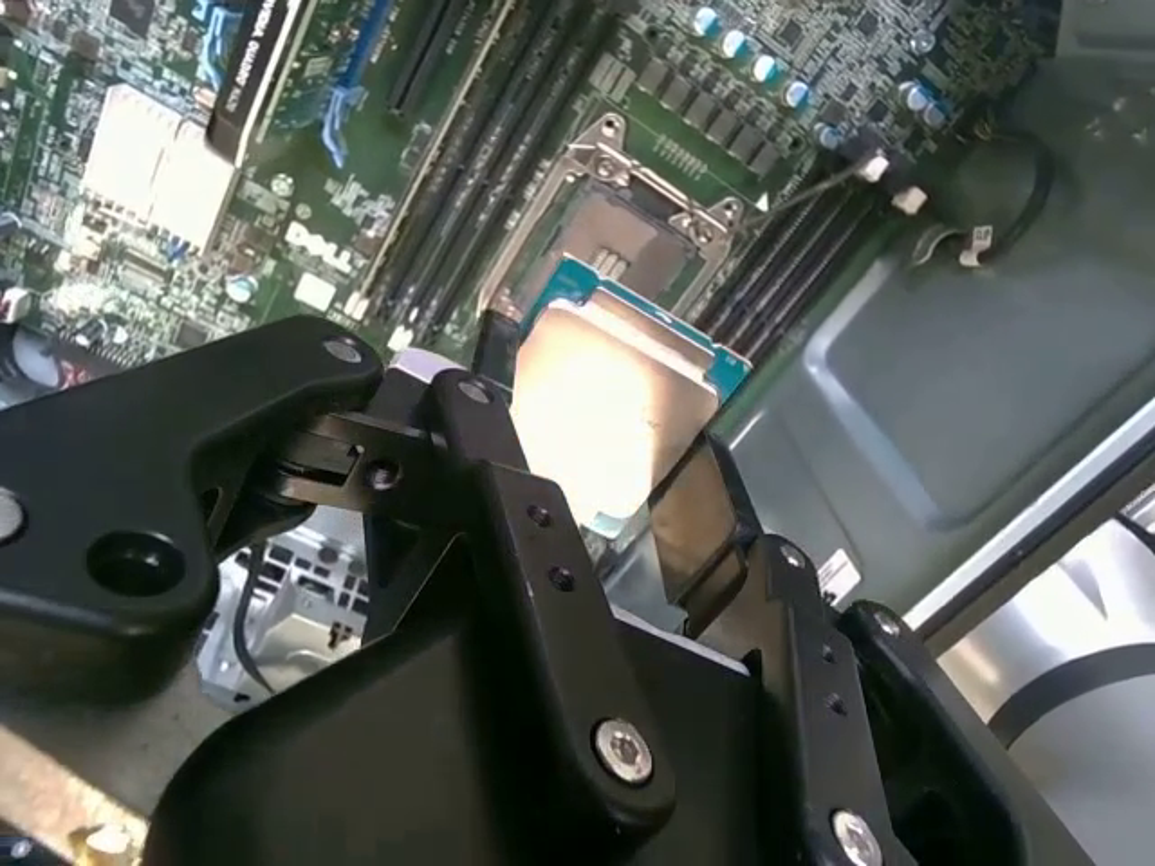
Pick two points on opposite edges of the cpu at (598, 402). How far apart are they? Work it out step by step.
Physical span ~ 4.1 cm
Edge pixels: (518, 353), (683, 454)
Apparent span = sqrt((683 - 518)**2 + (454 - 353)**2) = 193 px
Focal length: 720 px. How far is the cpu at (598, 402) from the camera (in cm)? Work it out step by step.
Depth = focal length * physical span / apparent span = 720 * 4.1 / 193 = 15.3 cm
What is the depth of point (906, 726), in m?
0.100
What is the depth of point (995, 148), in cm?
25.6
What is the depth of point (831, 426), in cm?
27.0
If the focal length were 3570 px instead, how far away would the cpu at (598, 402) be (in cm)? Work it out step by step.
Depth = focal length * physical span / apparent span = 3570 * 4.1 / 193 = 75.8 cm
